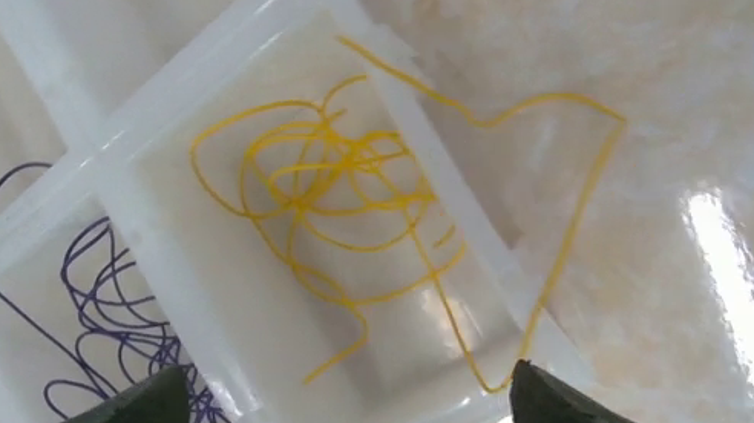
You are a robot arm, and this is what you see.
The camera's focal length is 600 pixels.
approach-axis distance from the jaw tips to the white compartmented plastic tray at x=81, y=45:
16.0 centimeters
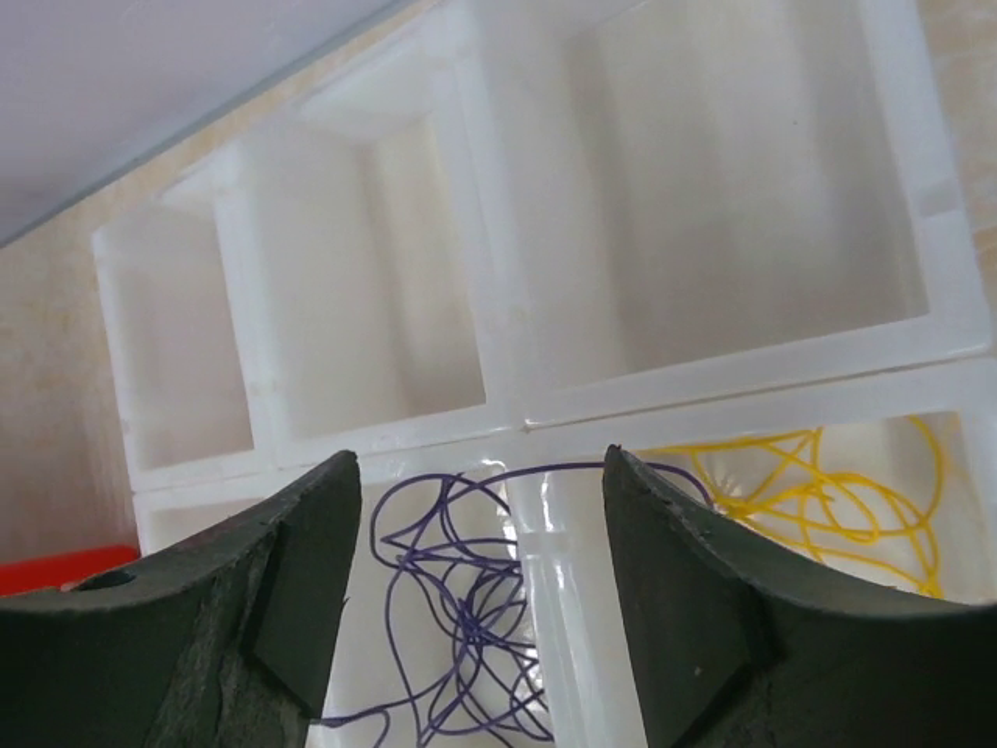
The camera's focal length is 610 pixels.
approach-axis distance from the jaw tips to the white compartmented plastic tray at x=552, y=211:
9.8 centimeters
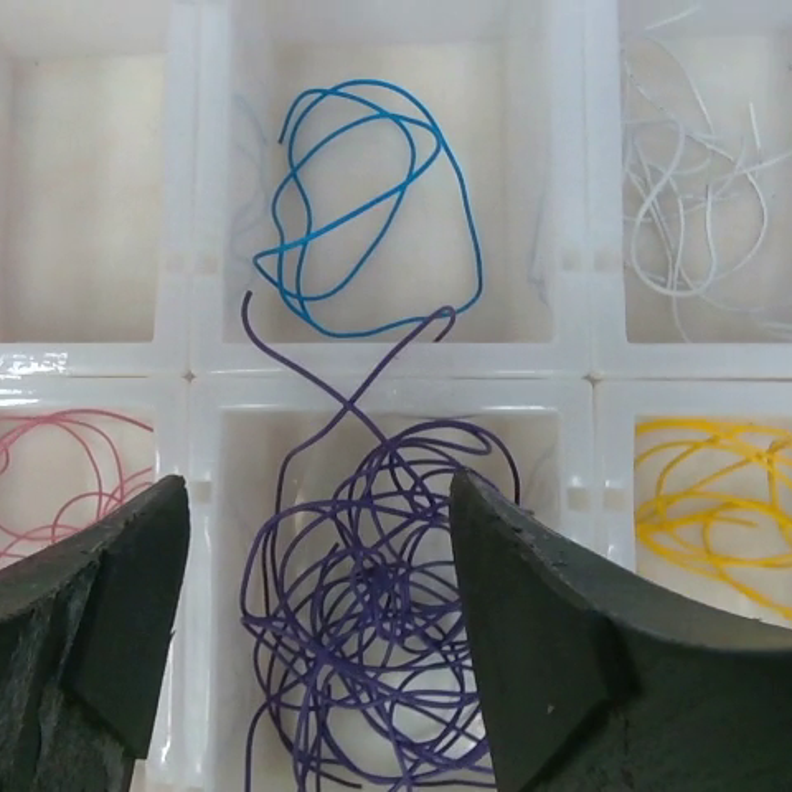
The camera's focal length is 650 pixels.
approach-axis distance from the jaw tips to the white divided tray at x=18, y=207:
17.1 centimeters
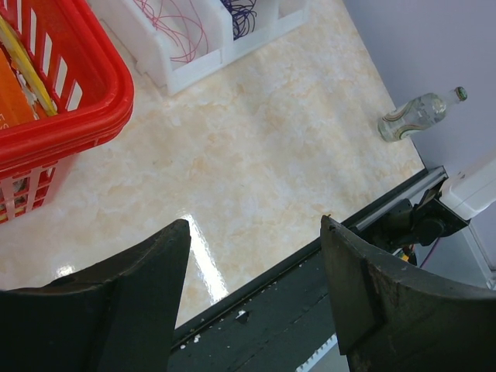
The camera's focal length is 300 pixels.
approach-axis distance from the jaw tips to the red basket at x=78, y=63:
6.4 centimeters
